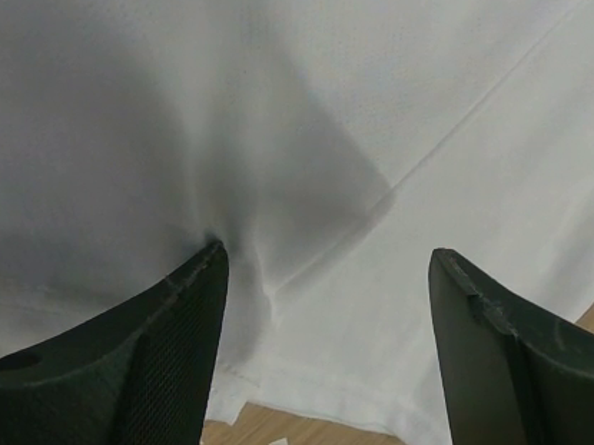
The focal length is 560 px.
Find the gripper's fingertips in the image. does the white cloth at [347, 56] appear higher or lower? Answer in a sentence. In the image, the white cloth at [347, 56] appears higher than the gripper's fingertips.
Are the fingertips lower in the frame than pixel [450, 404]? No.
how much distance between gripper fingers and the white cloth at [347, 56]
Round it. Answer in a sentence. Right now, the white cloth at [347, 56] is 5cm from the gripper tips.
